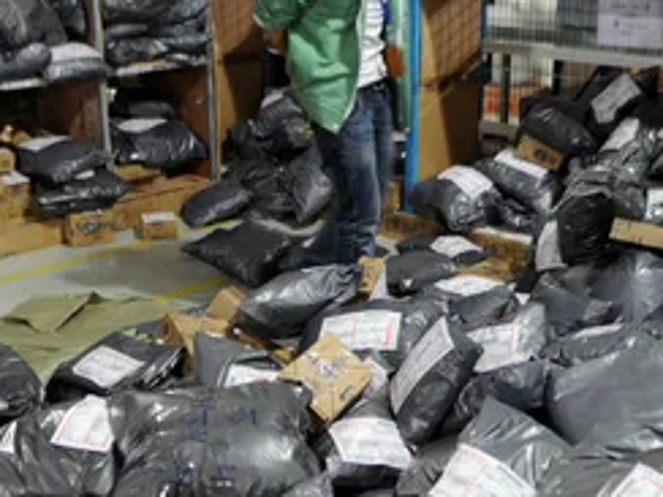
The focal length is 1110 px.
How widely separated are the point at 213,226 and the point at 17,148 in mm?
1039

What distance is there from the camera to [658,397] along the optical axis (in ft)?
8.62

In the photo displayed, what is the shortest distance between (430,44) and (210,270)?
144 centimetres

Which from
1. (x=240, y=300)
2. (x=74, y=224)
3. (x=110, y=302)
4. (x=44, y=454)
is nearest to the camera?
(x=44, y=454)

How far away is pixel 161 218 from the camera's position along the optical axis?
18.3 ft

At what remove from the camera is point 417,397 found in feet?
9.05

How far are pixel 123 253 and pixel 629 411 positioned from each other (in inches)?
127

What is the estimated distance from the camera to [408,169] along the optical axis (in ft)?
17.1

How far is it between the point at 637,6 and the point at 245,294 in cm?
216

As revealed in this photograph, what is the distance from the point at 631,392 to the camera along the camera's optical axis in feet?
8.72

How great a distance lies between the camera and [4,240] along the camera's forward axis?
531 centimetres

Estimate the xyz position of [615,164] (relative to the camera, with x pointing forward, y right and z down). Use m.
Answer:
(4.46, 1.13, -0.33)

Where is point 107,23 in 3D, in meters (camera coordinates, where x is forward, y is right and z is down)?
(5.79, -1.14, -1.14)

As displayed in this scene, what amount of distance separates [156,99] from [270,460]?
14.0 feet

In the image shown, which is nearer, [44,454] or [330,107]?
[44,454]

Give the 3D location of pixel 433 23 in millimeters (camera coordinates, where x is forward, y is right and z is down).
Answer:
(5173, 466, -1023)

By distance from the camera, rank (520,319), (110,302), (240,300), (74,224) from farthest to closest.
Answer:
1. (74,224)
2. (110,302)
3. (240,300)
4. (520,319)

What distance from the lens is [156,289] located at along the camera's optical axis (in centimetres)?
480

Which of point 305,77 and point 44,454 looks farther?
point 305,77

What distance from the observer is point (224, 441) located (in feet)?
7.98

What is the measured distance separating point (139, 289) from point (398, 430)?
91.5 inches

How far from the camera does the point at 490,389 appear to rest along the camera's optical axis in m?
2.71
